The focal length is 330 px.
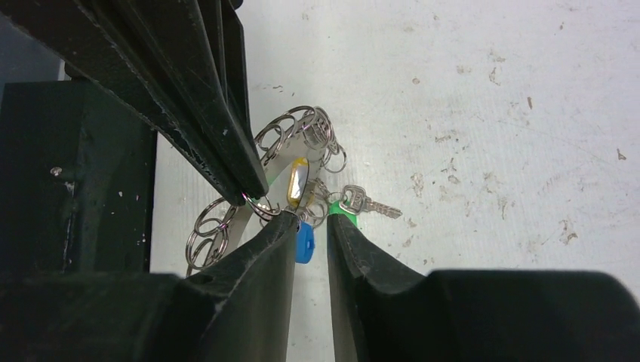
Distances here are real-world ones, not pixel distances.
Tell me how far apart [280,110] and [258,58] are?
59 millimetres

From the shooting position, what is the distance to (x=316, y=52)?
315 mm

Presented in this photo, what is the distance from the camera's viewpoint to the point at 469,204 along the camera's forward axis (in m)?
0.281

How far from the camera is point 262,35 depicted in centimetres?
31.9

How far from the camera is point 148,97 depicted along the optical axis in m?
0.096

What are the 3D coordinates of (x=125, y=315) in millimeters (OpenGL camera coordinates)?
(-19, -14, -33)

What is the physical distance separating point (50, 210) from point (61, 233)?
23 mm

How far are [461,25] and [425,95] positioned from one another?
9.1cm

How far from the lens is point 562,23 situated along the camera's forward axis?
33.2cm

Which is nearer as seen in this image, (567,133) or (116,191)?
(116,191)

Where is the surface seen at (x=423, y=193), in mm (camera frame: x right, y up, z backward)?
(91, -11, -282)

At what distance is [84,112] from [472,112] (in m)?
0.354

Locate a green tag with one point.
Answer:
(335, 208)

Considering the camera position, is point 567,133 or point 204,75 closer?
point 204,75

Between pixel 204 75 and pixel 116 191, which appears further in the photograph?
pixel 116 191

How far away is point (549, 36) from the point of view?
0.328m

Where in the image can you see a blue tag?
(304, 243)

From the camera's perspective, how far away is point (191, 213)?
27.3 centimetres

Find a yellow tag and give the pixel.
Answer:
(299, 181)

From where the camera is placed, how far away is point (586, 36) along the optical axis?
0.329 m
